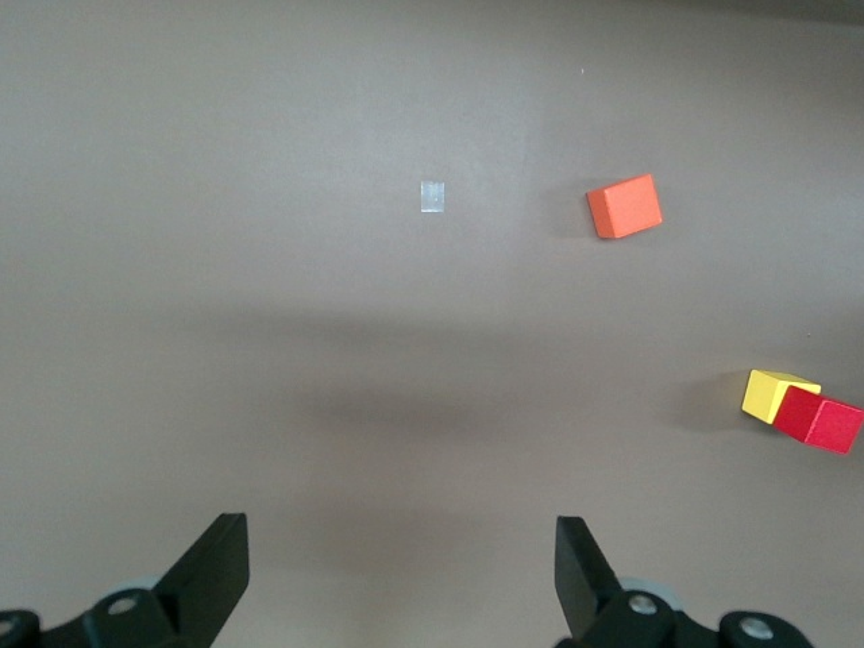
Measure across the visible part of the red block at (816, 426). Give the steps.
Actual size ≈ 4.9 cm
Edge pixels: (810, 445), (827, 398)
Size in pixels = √((827 − 810)² + (445 − 398)²) = 50 px
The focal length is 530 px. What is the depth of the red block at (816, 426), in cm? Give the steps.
Depth = focal length × actual size / size in pixels = 530 × 4.9 / 50 = 51.9 cm
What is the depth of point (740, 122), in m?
0.54
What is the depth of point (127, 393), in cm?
55.0
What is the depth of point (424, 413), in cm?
57.7
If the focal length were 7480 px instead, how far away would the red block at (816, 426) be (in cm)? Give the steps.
Depth = focal length × actual size / size in pixels = 7480 × 4.9 / 50 = 733.0 cm
